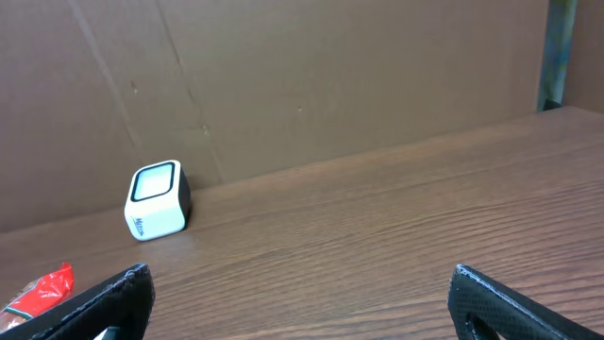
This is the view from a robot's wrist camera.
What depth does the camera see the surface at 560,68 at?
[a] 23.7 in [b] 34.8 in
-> [a]
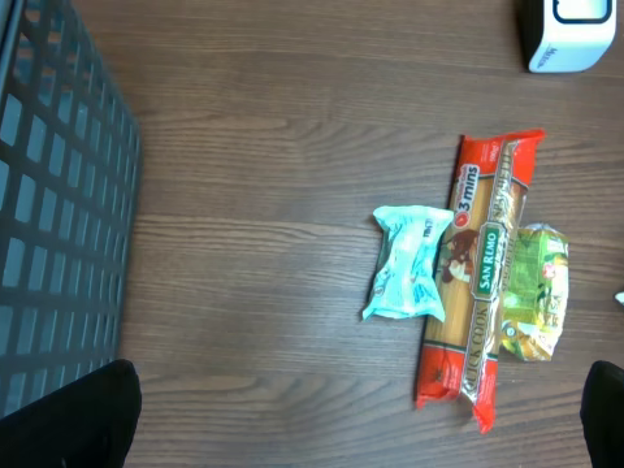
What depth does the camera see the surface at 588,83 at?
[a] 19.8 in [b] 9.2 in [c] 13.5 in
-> [a]
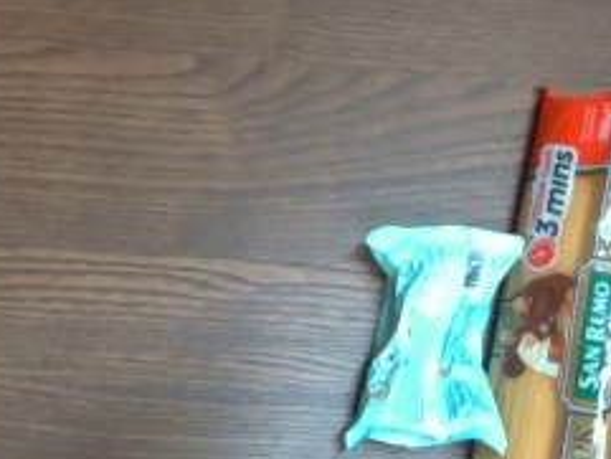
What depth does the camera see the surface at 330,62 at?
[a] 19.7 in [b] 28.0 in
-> [a]
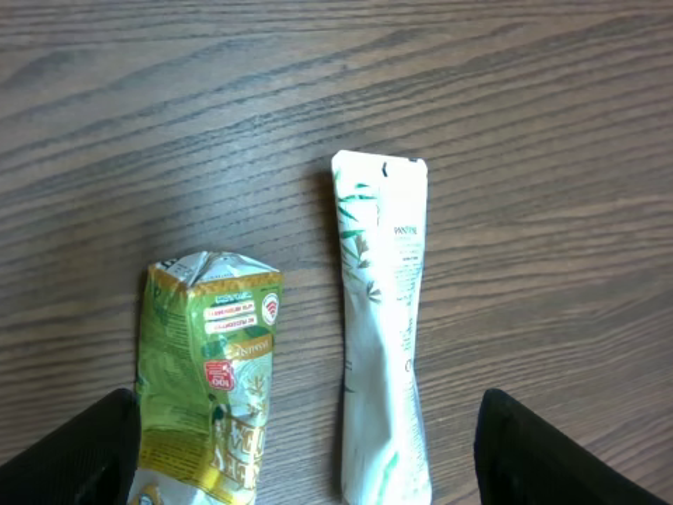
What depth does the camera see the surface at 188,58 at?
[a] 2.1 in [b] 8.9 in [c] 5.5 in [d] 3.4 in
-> [b]
